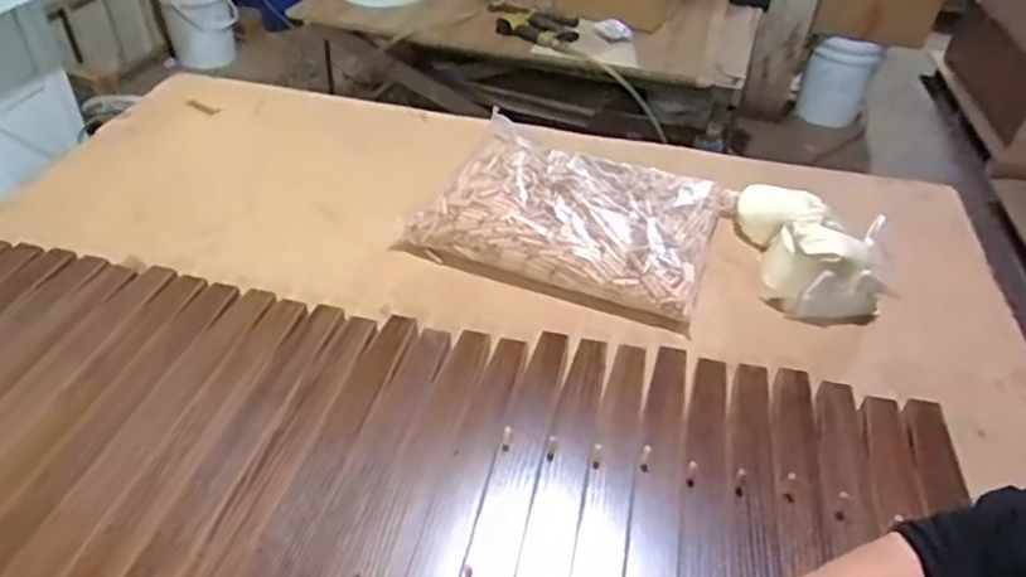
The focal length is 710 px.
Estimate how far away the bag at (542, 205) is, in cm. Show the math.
Edges: (415, 213), (696, 296)
True size ≈ 36.2 cm
Apparent size = sqrt((696 - 415)^2 + (296 - 213)^2) = 293 px
Distance = focal length * true size / apparent size = 710 * 36.2 / 293 = 87.7 cm
